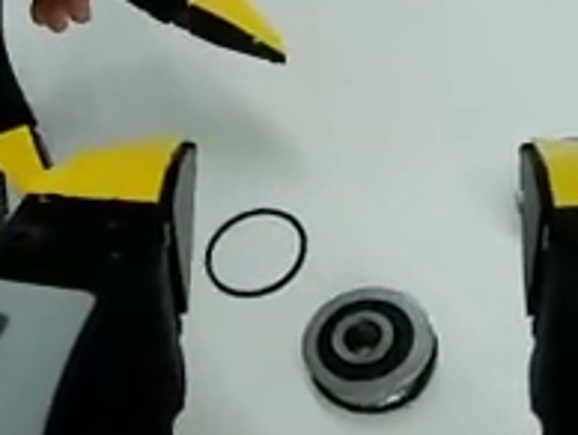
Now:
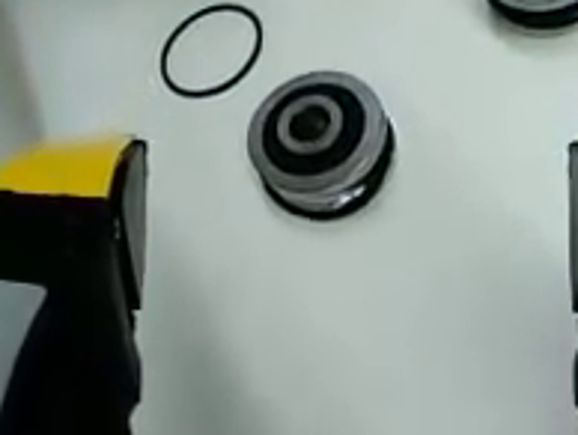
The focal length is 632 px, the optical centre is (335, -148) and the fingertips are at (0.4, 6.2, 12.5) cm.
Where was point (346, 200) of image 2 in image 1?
[392, 399]
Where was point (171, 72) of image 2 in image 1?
[216, 270]
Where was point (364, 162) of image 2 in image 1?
[412, 371]
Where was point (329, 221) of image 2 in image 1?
[375, 415]
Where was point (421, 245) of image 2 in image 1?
out of view
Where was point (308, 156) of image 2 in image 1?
[360, 365]
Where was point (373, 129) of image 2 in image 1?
[421, 343]
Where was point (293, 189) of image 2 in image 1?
[343, 389]
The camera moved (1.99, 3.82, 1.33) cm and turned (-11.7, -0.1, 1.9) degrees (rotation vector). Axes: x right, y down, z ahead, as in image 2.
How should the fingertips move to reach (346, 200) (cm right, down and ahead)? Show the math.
Same point in image 1: (392, 399)
Lens distortion: too large to triangulate
Estimated depth ≈ 15.6 cm
Right of the camera ≈ 0.3 cm
Down from the camera ≈ 9.6 cm
Offset = (right, down, depth) − fingertips = (0.3, 9.6, 15.6) − (0.4, 6.2, 12.5) = (-0.1, 3.4, 3.1) cm
Between the fingers? no
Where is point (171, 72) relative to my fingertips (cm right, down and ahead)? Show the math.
Same point in image 1: (216, 270)
Lens distortion: too large to triangulate
Estimated depth ≈ 22.5 cm
Right of the camera ≈ -6.3 cm
Down from the camera ≈ 8.4 cm
Offset = (right, down, depth) − fingertips = (-6.3, 8.4, 22.5) − (0.4, 6.2, 12.5) = (-6.7, 2.2, 10.0) cm
Between the fingers? no
